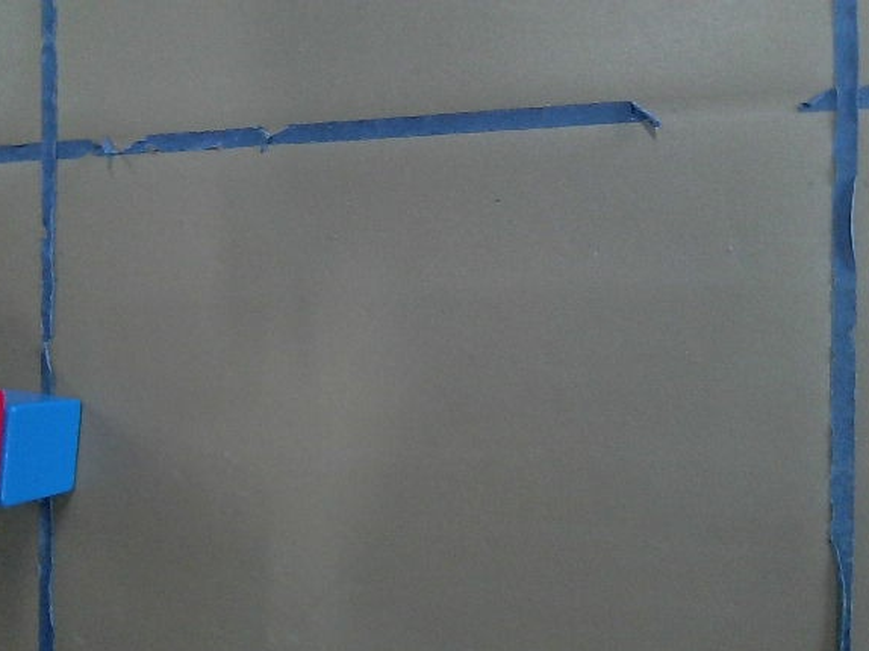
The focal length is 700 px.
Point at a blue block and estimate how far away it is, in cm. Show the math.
Location: (41, 430)
Endpoints: (27, 499), (45, 395)
Apparent span = √((45 - 27)² + (499 - 395)²) = 106 px
Actual span ≈ 5.2 cm
Depth = focal length · actual span / apparent span = 700 · 5.2 / 106 = 34.3 cm
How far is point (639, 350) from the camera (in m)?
0.319
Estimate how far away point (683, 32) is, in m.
0.315
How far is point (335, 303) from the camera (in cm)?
34.9
